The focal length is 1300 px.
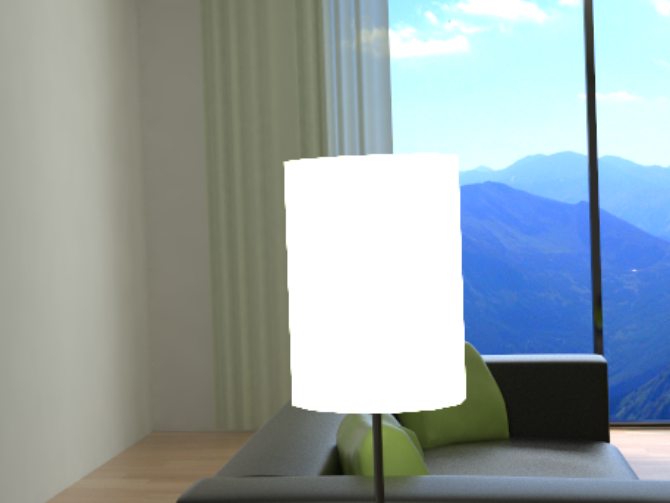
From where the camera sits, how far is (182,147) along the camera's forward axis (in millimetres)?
7157

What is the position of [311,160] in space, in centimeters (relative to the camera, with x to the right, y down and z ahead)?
(-4, -14, 204)

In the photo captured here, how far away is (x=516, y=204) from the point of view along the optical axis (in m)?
13.1

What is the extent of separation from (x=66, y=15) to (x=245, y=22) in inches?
51.9

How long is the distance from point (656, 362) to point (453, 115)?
311 centimetres

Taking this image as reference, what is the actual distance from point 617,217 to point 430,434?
356 inches

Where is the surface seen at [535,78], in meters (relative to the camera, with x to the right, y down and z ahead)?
(1.97, -1.71, 13.05)

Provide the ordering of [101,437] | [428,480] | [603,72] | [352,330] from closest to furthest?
[352,330], [428,480], [101,437], [603,72]

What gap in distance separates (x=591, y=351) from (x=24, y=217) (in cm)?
877

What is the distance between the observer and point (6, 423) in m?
4.98

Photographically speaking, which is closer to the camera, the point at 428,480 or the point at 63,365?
the point at 428,480

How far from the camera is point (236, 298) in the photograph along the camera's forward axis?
7.05 metres

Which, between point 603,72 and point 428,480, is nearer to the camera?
point 428,480

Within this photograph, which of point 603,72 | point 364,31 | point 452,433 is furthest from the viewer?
point 603,72

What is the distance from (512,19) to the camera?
13.1 meters

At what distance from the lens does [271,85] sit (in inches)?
273

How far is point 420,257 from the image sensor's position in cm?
202

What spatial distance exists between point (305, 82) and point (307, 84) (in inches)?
0.8

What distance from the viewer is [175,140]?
7161 millimetres

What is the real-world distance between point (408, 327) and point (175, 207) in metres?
5.26

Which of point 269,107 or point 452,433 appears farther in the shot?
point 269,107

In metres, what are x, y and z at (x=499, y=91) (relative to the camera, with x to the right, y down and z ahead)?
(1.61, -1.58, 13.07)

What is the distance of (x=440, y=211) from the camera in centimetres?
205
